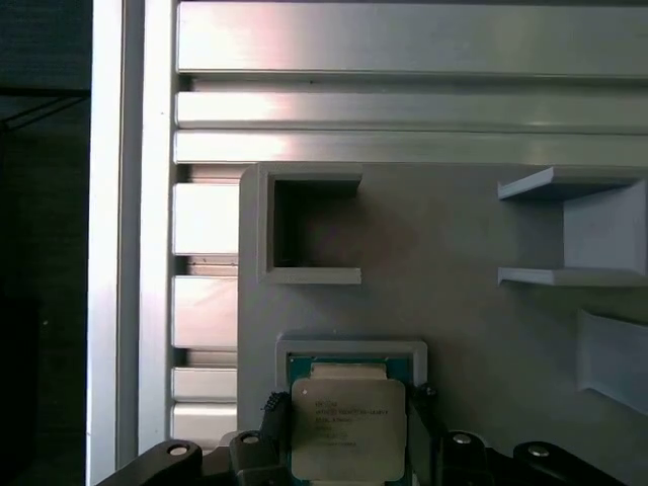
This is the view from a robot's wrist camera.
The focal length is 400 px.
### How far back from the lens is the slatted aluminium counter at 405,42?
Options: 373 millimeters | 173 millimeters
173 millimeters

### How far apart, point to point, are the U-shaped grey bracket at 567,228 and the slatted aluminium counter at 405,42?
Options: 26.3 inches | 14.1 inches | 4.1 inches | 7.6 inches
4.1 inches

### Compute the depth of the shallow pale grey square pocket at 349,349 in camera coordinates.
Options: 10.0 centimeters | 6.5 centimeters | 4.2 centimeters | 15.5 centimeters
15.5 centimeters

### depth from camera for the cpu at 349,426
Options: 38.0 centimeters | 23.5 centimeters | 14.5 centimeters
14.5 centimeters

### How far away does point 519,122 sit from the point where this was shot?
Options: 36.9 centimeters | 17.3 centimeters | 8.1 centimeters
17.3 centimeters

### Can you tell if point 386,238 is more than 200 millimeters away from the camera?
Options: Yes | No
No

